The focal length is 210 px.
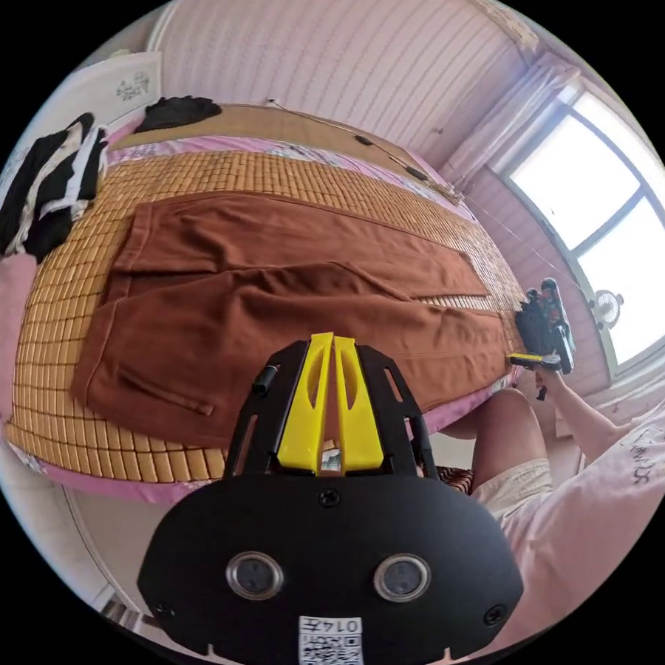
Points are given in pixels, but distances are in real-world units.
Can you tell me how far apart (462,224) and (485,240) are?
25.3 centimetres

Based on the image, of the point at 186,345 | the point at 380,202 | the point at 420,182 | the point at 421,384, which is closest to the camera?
the point at 186,345

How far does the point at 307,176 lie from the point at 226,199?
1.078 feet

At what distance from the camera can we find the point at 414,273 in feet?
1.821

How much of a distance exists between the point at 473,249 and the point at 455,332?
0.740 m

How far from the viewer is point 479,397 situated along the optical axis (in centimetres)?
49.5

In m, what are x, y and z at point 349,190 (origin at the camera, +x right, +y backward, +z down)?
(0.061, -0.658, -0.519)

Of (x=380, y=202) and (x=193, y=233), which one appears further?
(x=380, y=202)

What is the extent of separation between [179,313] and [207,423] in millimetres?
179

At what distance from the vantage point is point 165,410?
0.227m

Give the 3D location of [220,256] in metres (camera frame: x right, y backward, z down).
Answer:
(-0.219, -0.359, -0.150)

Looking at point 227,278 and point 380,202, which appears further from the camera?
point 380,202

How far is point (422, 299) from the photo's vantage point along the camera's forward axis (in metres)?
0.522

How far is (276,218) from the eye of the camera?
1.497 ft

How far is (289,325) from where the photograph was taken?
0.347m

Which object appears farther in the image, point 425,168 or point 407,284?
point 425,168

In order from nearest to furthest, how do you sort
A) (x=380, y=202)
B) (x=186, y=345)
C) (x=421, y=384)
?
(x=186, y=345) < (x=421, y=384) < (x=380, y=202)

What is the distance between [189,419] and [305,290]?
11.38 inches

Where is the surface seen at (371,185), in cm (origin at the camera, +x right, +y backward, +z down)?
(16.2, -75.3, -63.0)

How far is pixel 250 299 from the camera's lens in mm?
343

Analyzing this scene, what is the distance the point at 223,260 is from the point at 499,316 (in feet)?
3.114

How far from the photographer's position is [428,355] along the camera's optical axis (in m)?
0.438

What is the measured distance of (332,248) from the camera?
1.567 ft
